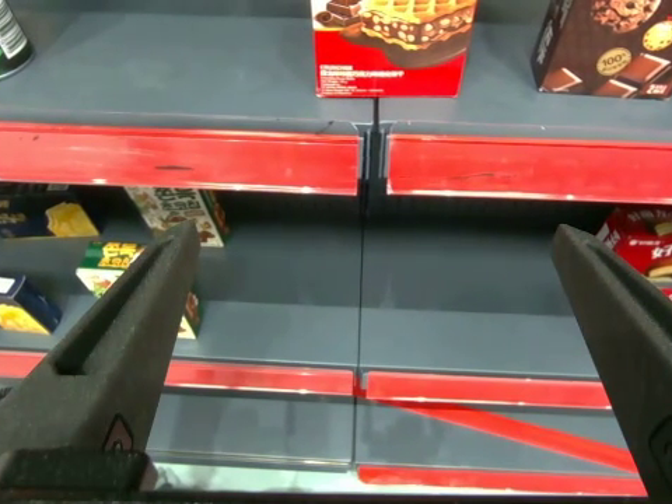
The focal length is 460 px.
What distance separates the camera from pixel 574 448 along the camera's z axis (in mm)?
864

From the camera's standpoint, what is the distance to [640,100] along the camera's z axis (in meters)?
0.319

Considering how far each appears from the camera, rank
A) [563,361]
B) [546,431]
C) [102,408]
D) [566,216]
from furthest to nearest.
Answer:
[546,431]
[566,216]
[563,361]
[102,408]

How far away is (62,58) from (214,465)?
0.814 metres

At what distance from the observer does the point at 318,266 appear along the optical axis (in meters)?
0.681

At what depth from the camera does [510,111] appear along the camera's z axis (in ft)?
1.034

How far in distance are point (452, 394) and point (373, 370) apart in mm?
119

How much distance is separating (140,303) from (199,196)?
57.4cm

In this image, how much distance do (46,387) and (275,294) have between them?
22.87 inches

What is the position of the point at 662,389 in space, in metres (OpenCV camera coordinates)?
(0.061, 0.026, 0.082)

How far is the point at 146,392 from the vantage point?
9.2cm

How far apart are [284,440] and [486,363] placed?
490mm

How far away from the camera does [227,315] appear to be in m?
0.635

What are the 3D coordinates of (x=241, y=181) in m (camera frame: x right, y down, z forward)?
(-0.071, -0.054, 0.344)

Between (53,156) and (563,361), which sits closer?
(53,156)

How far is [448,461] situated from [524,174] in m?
0.713

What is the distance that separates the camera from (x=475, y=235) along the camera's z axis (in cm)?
70.4

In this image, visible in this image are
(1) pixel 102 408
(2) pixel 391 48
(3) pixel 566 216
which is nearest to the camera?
(1) pixel 102 408

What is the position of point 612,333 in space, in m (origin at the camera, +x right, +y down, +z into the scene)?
(0.061, 0.018, 0.098)

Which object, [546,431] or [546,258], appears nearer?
[546,258]

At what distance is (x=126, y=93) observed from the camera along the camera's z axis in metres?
0.326

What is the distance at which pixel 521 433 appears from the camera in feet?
2.900
